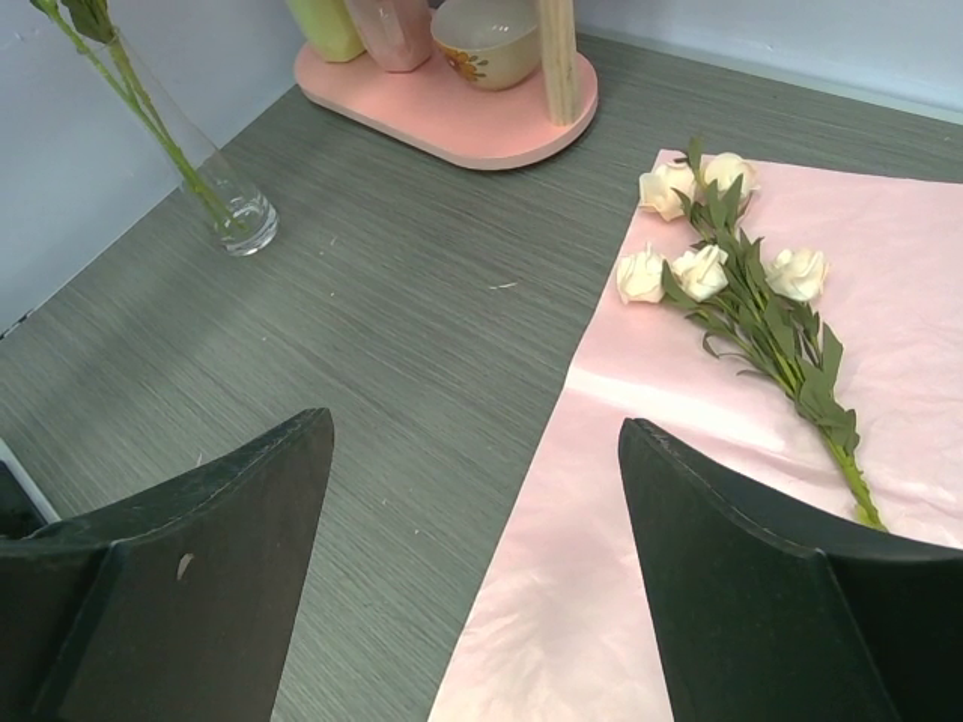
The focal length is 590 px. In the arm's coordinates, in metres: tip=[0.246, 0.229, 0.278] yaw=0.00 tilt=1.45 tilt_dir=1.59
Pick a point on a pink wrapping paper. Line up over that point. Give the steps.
Pink wrapping paper: at (557, 646)
Spot straight below the gripper: (572, 613)
Offset right in the image ≈ -0.010 m
Offset up in the image ≈ -0.018 m
Image right, in the arm's axes = (cos(yaw), sin(yaw)) = (cos(0.00), sin(0.00)) = (1.000, 0.000)
Image up, in the arm's axes = (-sin(yaw), cos(yaw)) = (0.000, 1.000)
Move = offset right × image right + offset up × image up = -0.010 × (1.000, 0.000) + (-0.018) × (0.000, 1.000) = (-0.010, -0.018) m
New position = tip + move = (0.246, 0.229) + (-0.010, -0.018) = (0.236, 0.211) m
Distance to move = √((-0.010)² + (-0.018)²) = 0.021 m
Lined up to begin with (within 0.02 m)? 0.021 ≥ 0.02, so no
